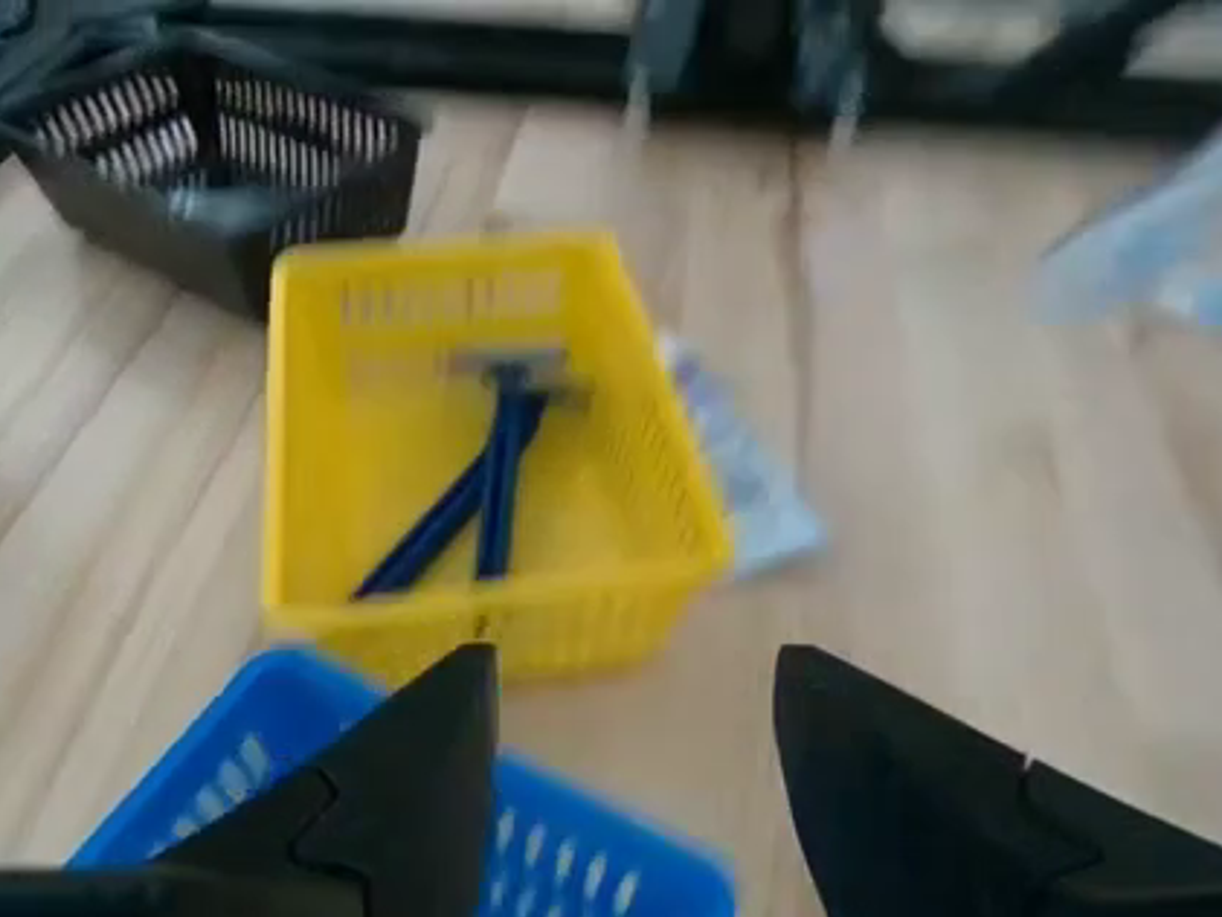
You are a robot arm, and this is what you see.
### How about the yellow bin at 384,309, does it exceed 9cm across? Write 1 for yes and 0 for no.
1

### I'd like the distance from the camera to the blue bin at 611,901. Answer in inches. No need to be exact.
8in.

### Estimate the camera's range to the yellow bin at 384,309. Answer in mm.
319mm.

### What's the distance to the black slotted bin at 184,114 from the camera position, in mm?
448mm.

